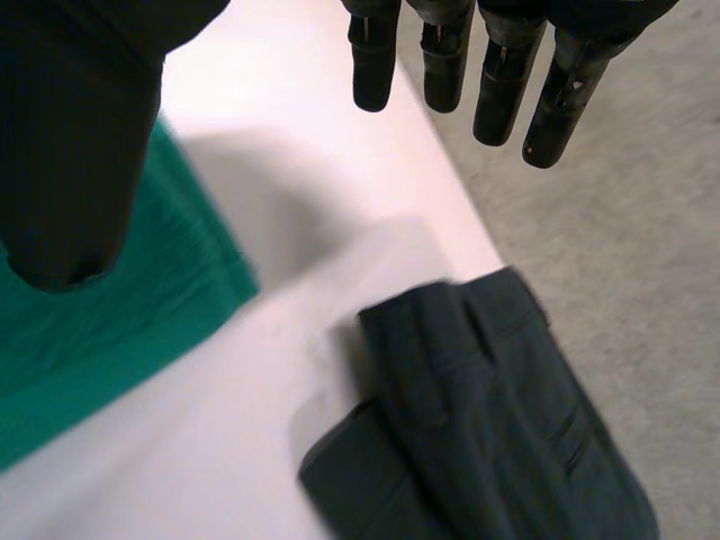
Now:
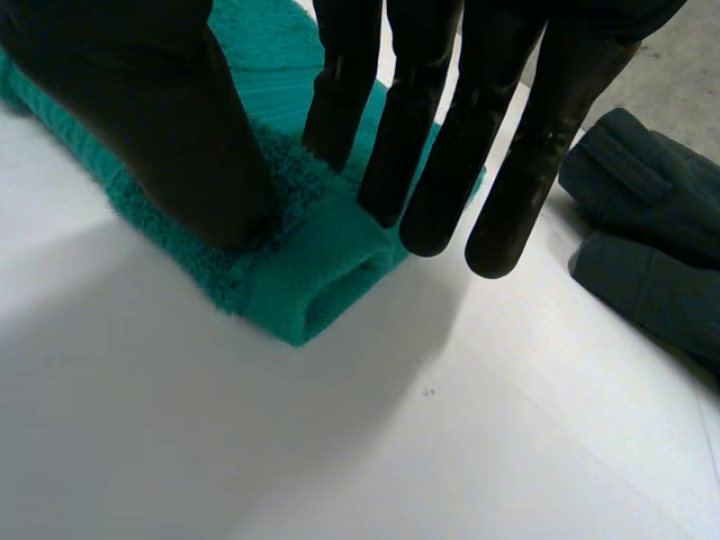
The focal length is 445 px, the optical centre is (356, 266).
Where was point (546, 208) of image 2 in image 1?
[324, 357]
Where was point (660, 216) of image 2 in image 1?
[423, 446]
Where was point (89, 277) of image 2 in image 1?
out of view
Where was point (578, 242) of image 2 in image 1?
[342, 414]
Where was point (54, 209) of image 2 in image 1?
out of view
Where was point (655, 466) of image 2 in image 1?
out of view
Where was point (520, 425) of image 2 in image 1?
out of view
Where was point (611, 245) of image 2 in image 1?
[360, 452]
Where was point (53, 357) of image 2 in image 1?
out of view
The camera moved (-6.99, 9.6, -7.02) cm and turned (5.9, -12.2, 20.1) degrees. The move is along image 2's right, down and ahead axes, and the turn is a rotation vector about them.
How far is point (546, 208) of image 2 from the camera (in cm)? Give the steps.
Match in image 1: (324, 357)
Lens distortion: small
Corrected for the turn = (324, 357) rotated by (-5.9, 12.2, -20.1) degrees = (461, 396)
Disparity in y = 396 - 208 = 188 px
Pixels from centre = 396 - 266 = 130 px
Depth = (focal length * move down - pixels from centre * move ahead) / disparity = (445 * 9.6 - 130 * (-7.02)) / 188 = (4272 - (-912.6)) / 188 = 5184.6 / 188 = 27.6 cm
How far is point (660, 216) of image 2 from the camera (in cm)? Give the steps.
Match in image 1: (423, 446)
Lens distortion: small
Corrected for the turn = (423, 446) rotated by (-5.9, 12.2, -20.1) degrees = (604, 460)
Disparity in y = 460 - 216 = 244 px
Pixels from centre = 460 - 266 = 194 px
Depth = (focal length * move down - pixels from centre * move ahead) / disparity = (445 * 9.6 - 194 * (-7.02)) / 244 = (4272 - (-1361.88)) / 244 = 5633.88 / 244 = 23.1 cm
